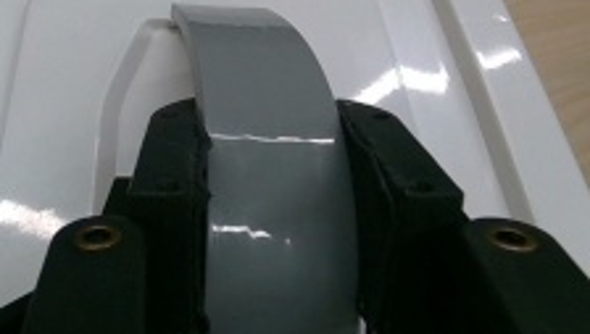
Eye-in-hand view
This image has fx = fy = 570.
Query: Range to pixel x=114, y=282? Give it in mm. Roughly is fine.
Result: 63
Query: Find the depth of pixel x=435, y=193. Give it in mm. Roughly is fine.
Result: 81
Query: What's the camera's distance to pixel x=564, y=269? Give it in mm. Roughly is fine.
Result: 72
Query: Guess how far pixel x=164, y=230 is from the lens. Give it in mm. Roughly is fine.
Result: 77
Query: From this vantage point, how far off is pixel x=106, y=259? Give it in mm. Roughly is fine.
Result: 67
Query: Check whether the distance from the camera to pixel x=517, y=240 is below 40 mm. (yes/no)
Result: no
Query: Where along the depth axis is pixel x=133, y=290, counting from the camera? Give it in mm. Roughly is fine.
Result: 62
